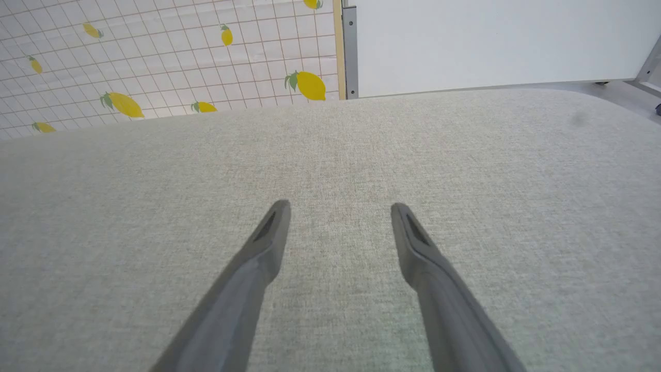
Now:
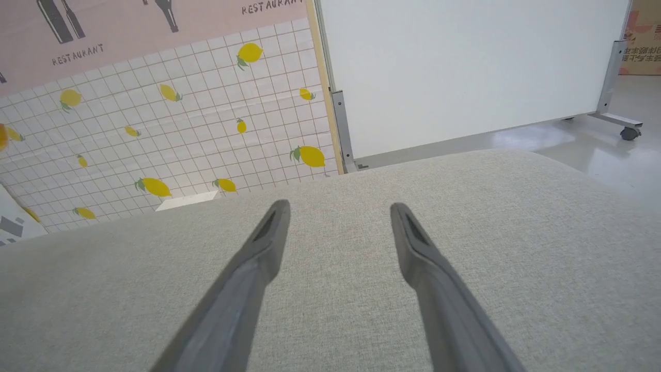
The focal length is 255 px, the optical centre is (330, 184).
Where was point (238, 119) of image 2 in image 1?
[223, 25]
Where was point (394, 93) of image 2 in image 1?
[418, 19]
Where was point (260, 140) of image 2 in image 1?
[249, 58]
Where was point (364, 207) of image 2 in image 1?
[385, 140]
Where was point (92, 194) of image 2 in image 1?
[52, 107]
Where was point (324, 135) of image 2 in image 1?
[328, 60]
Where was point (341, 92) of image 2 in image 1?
[354, 8]
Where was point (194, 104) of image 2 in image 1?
[169, 1]
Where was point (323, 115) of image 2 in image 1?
[329, 33]
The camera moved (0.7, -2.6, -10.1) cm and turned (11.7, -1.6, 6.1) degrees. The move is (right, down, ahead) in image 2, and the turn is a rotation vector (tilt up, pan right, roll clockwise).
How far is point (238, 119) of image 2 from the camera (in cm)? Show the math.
Match in image 1: (223, 25)
Lens distortion: small
With the camera's turn undone = (223, 25) rotated by (-11.7, 1.6, -6.1) degrees = (229, 101)
Disparity in y = 101 - 119 = -18 px
Pixels from centre = 101 - 184 = -83 px
Depth = (focal length × move down - pixels from centre × move ahead) / disparity = (255 × (-2.6) - (-83) × (-10.1)) / (-18) = (-663 - 838.3) / (-18) = -1501.3 / (-18) = 83.4 cm
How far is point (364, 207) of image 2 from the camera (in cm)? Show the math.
Match in image 1: (385, 140)
Lens distortion: small
With the camera's turn undone = (385, 140) rotated by (-11.7, 1.6, -6.1) degrees = (389, 186)
Disparity in x = 389 - 364 = 25 px
Pixels from centre = 389 - 330 = 59 px
Depth = (focal length × move right - pixels from centre × move ahead) / disparity = (255 × 0.7 - 59 × (-10.1)) / 25 = (178.5 - (-595.9)) / 25 = 774.4 / 25 = 31.0 cm
